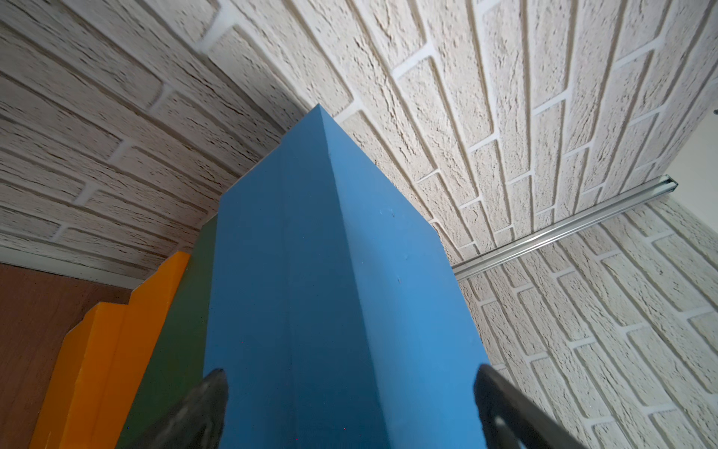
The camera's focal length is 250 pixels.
Question: Find the distance between the blue box @ x=331, y=292 and the camera. (in centimetres) A rough figure will do. Reply in plain English.
Answer: 12 centimeters, roughly.

Question: Find the distance between the spot at x=563, y=309 and the camera. (in centimetres) A rough figure will do. Reply in plain English.
Answer: 59 centimeters, roughly.

Question: Find the distance between the spot at x=57, y=398 and the camera. (in centimetres) A rough figure will do. Reply in plain English.
Answer: 29 centimeters, roughly.

Question: Find the distance between the spot at x=301, y=38 and the camera. (in centimetres) A rough figure will do. Reply in plain English.
Answer: 24 centimeters, roughly.

